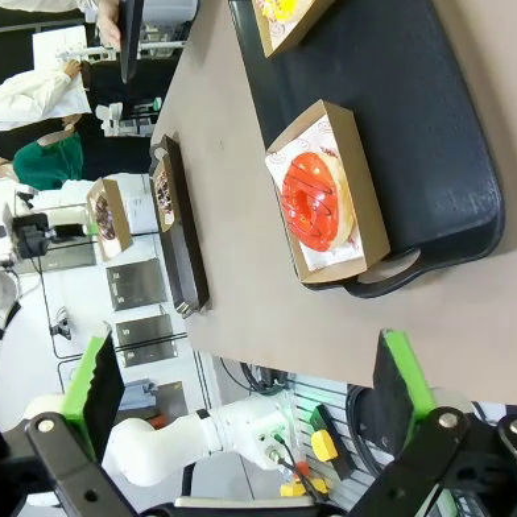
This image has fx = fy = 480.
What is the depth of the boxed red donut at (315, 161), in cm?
42.1
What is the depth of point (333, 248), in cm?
40.8
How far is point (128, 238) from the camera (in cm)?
85.3
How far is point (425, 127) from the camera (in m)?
0.320
